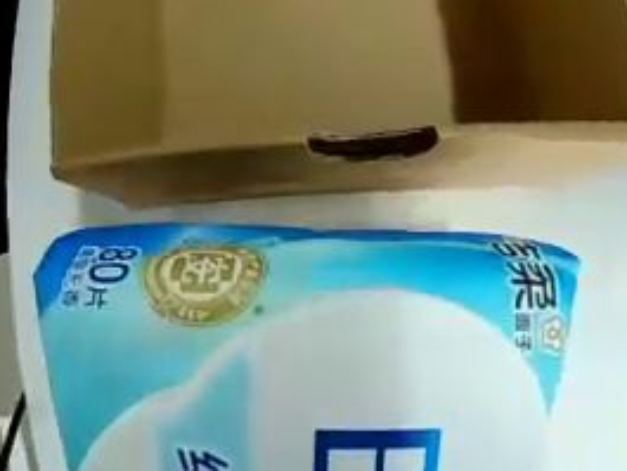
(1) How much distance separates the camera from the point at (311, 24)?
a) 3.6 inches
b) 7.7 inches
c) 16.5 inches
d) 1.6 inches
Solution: b) 7.7 inches
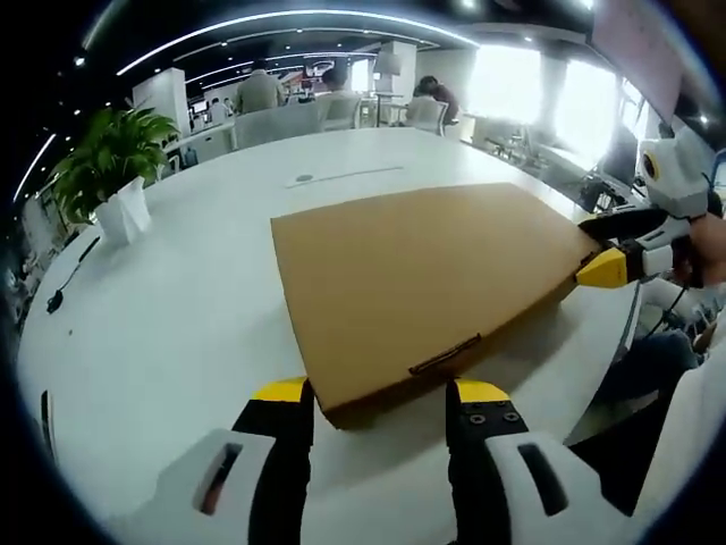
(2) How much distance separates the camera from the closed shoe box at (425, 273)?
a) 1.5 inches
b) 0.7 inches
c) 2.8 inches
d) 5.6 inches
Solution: d) 5.6 inches
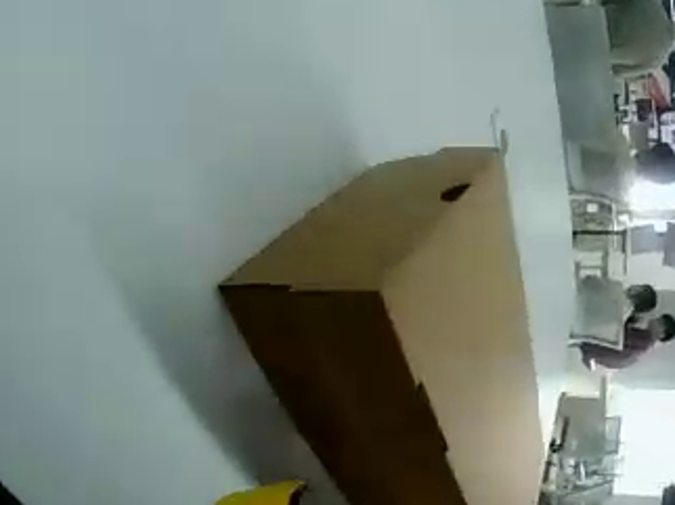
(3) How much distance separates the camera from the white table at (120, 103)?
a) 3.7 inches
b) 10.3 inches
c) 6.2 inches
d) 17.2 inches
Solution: c) 6.2 inches
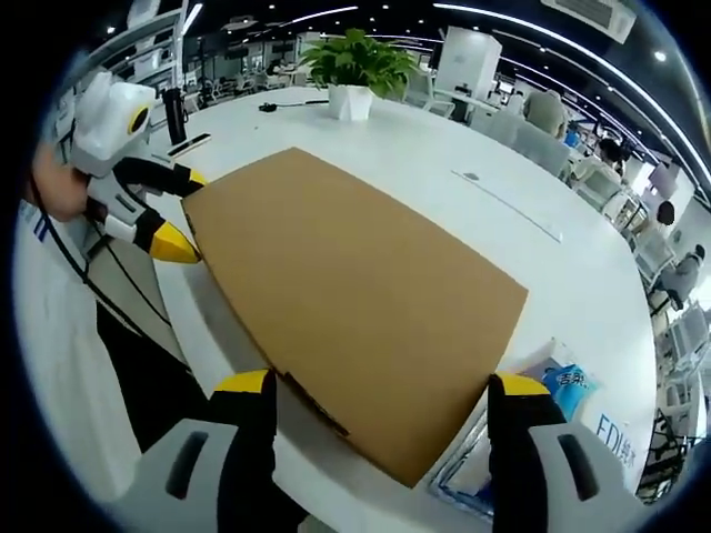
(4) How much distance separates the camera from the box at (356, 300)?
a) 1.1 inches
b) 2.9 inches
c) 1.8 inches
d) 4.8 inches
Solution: d) 4.8 inches
